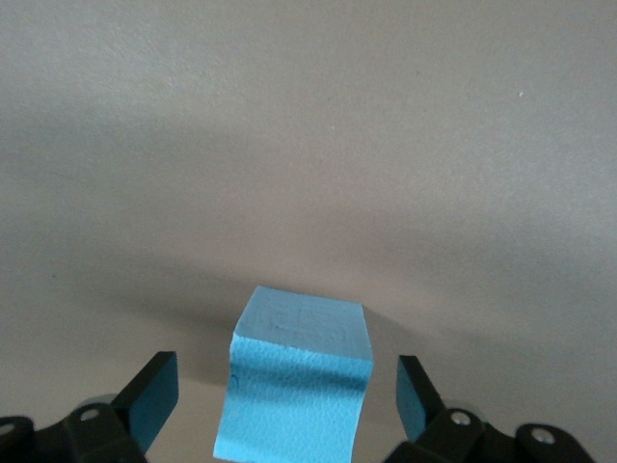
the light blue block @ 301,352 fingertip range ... 3.3 cm
